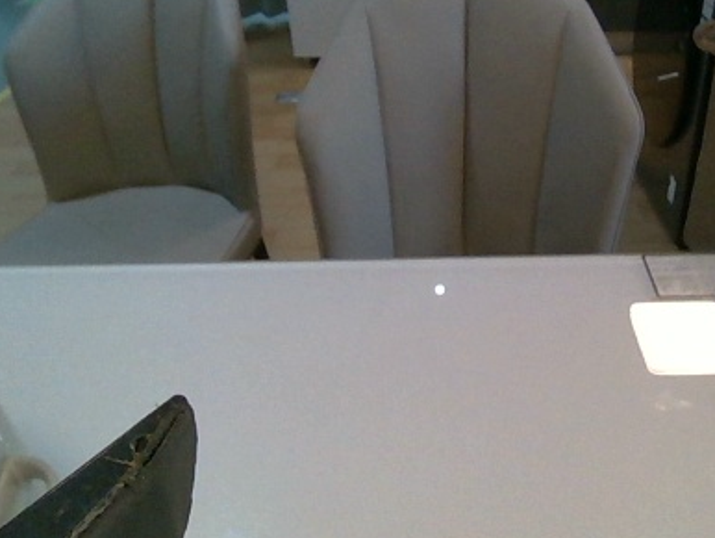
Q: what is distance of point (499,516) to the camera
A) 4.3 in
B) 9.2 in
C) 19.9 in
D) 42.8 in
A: C) 19.9 in
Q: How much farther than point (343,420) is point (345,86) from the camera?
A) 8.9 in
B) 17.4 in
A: B) 17.4 in
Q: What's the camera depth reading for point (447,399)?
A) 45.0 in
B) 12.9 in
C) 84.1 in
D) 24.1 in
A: D) 24.1 in
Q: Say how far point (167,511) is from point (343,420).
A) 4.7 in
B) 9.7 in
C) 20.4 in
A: C) 20.4 in
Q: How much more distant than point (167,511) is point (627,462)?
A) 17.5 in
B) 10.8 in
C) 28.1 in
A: A) 17.5 in
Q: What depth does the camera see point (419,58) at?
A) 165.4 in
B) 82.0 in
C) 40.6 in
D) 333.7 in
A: C) 40.6 in
